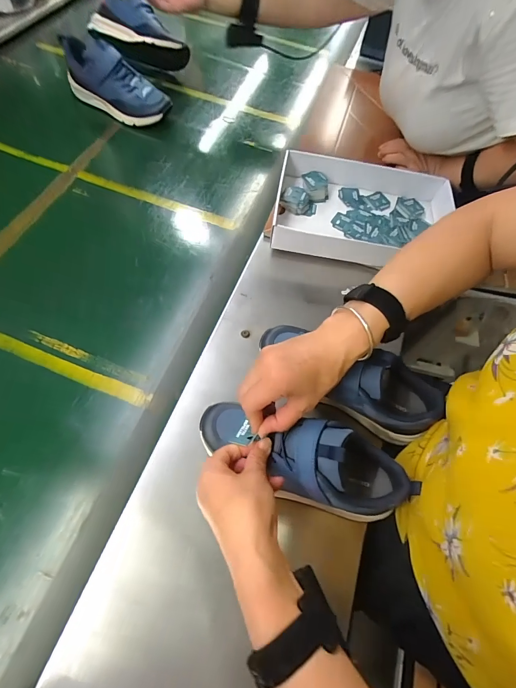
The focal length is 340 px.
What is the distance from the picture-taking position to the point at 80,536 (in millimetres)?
376

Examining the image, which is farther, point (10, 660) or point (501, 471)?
point (10, 660)

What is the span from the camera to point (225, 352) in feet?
1.547

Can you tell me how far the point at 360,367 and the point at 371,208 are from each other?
37.3cm

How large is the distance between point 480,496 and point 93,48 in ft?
3.017

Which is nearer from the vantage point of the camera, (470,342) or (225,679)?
(225,679)

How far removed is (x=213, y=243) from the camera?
23.30 inches

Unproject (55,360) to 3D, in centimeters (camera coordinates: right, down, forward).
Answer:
(-28.6, 2.3, 47.4)

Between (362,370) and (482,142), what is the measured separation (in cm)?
49.5

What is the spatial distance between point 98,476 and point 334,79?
93.2cm

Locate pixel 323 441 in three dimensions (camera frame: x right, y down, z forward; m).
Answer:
(0.063, 0.095, 0.325)

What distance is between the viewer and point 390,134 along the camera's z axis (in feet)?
2.428

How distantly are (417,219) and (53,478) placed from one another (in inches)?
26.83

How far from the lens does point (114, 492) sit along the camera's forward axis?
40.0cm

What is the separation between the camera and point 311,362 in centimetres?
31.4

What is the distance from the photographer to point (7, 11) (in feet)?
2.695

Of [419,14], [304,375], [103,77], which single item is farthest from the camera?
[103,77]

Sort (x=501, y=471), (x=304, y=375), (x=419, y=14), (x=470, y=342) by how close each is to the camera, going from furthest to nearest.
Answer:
1. (x=470, y=342)
2. (x=419, y=14)
3. (x=304, y=375)
4. (x=501, y=471)

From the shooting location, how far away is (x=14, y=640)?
13.20 inches

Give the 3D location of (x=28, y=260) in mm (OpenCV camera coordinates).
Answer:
(-494, -179, 723)

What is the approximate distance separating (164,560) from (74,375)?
0.267 m

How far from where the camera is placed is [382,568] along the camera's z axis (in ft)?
1.229

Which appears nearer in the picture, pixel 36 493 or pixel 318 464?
pixel 318 464
